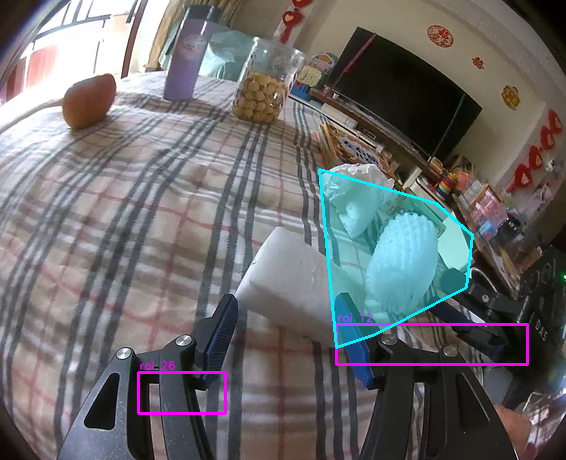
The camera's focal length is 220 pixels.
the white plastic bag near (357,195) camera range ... 20 centimeters
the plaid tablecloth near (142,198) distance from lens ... 14 centimeters
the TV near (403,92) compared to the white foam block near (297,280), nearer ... The white foam block
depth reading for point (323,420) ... 10 centimeters
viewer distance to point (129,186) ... 14 centimeters
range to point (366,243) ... 22 centimeters
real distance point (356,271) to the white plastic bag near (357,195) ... 7 centimeters
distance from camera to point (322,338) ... 13 centimeters
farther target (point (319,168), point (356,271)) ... Point (319,168)
